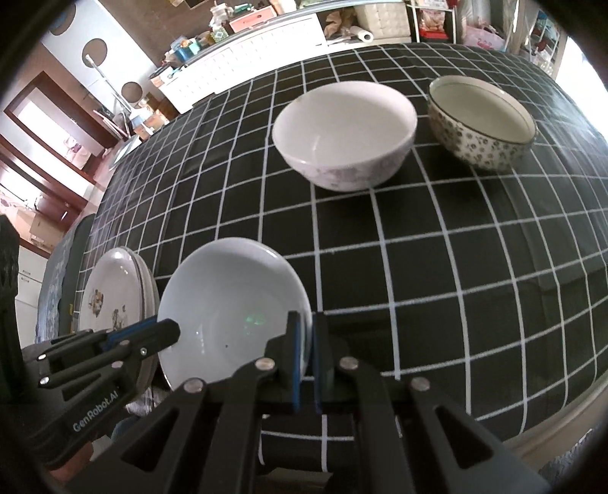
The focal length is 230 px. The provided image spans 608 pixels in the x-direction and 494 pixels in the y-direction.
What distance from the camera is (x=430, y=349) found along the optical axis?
130 mm

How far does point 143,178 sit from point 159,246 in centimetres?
21.3

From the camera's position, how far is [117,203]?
36.2 cm

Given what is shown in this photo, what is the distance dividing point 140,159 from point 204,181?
310 millimetres

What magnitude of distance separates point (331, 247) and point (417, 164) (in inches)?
4.38

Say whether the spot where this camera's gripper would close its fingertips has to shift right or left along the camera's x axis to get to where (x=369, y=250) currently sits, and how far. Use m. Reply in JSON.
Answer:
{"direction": "right", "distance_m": 0.047}

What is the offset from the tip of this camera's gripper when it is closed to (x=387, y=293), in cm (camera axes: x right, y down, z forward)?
(5.6, -1.2, 2.4)

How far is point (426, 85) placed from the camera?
0.214 m

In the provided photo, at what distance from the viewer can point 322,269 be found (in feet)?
0.572

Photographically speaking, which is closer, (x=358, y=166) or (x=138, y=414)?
(x=358, y=166)

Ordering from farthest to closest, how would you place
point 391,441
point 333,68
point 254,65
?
point 254,65
point 333,68
point 391,441

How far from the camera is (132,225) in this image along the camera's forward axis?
11.79 inches

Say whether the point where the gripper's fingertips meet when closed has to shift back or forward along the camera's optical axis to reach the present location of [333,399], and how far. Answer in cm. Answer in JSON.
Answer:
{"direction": "back", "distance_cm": 6.2}

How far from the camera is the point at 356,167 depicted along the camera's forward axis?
0.131 m

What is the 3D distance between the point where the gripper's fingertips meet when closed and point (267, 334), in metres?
0.036

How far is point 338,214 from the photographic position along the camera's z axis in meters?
0.187

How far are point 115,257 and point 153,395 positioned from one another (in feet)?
0.553

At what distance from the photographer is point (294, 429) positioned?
0.445ft

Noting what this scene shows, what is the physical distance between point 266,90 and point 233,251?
0.325 m

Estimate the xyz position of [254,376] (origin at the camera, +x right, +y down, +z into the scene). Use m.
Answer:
(-0.017, 0.041, 0.070)

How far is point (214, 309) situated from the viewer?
6.32 inches

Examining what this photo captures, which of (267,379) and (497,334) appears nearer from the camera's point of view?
(267,379)

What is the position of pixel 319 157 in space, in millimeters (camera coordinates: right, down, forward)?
(13, -89, 190)

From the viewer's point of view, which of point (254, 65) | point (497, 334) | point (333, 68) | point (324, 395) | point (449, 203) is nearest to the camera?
point (324, 395)

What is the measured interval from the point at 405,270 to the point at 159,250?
0.888 feet

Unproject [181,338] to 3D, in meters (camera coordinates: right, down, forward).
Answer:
(-0.091, 0.059, 0.146)

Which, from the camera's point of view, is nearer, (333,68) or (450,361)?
(450,361)
